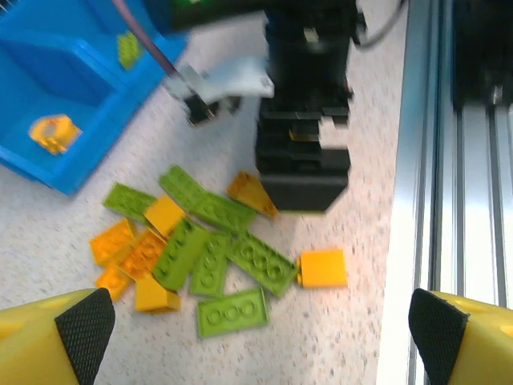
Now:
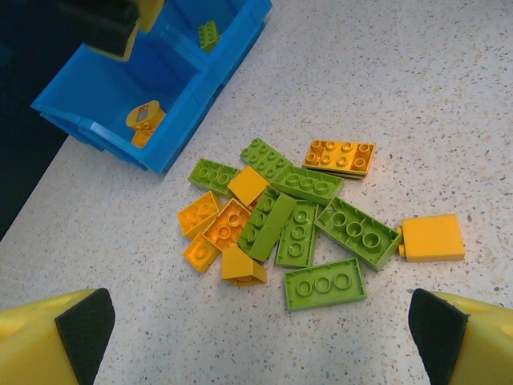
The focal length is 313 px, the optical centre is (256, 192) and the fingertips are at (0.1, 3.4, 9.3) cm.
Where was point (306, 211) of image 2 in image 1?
[219, 241]
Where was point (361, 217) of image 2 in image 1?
[267, 250]
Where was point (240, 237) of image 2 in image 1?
[154, 267]
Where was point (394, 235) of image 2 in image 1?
[294, 267]
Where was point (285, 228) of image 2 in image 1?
[199, 258]
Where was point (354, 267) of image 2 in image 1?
[260, 296]
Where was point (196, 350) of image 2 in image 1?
[107, 383]
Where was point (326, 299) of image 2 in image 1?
[235, 325]
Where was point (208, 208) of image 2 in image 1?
[122, 236]
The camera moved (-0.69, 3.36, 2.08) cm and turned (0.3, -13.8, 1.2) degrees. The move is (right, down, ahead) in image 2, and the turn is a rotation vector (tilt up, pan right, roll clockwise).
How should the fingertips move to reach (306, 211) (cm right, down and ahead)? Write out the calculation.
Same point in image 1: (219, 241)
Lens distortion: small
Without the rotation = (219, 241) rotated by (-0.3, 13.8, -1.2) degrees = (296, 243)
Disparity in y = 243 - 211 = 32 px
Pixels from centre = 243 - 192 = 51 px
Depth = (focal length * move down - pixels from centre * move ahead) / disparity = (313 * 3.36 - 51 * 2.08) / 32 = (1051.68 - 106.08) / 32 = 945.6 / 32 = 29.6 cm
Right of the camera = (x - centre x) * depth / focal length = (306 - 256) * 29.6 / 313 = 4.7 cm
Down from the camera = (y - centre y) * depth / focal length = (211 - 192) * 29.6 / 313 = 1.8 cm
Offset = (right, down, depth) - fingertips = (4.7, 1.8, 29.6) - (0.1, 3.4, 9.3) = (4.6, -1.6, 20.3) cm
Would closing now pinch that exact spot? no
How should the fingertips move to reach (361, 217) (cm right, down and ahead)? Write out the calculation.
Same point in image 1: (267, 250)
Lens distortion: small
Without the rotation = (267, 250) rotated by (-0.3, 13.8, -1.2) degrees = (346, 253)
Disparity in y = 253 - 217 = 36 px
Pixels from centre = 253 - 192 = 61 px
Depth = (focal length * move down - pixels from centre * move ahead) / disparity = (313 * 3.36 - 61 * 2.08) / 36 = (1051.68 - 126.88) / 36 = 924.8 / 36 = 25.7 cm
Right of the camera = (x - centre x) * depth / focal length = (361 - 256) * 25.7 / 313 = 8.6 cm
Down from the camera = (y - centre y) * depth / focal length = (217 - 192) * 25.7 / 313 = 2.1 cm
Offset = (right, down, depth) - fingertips = (8.6, 2.1, 25.7) - (0.1, 3.4, 9.3) = (8.5, -1.3, 16.4) cm
Would closing now pinch that exact spot? no
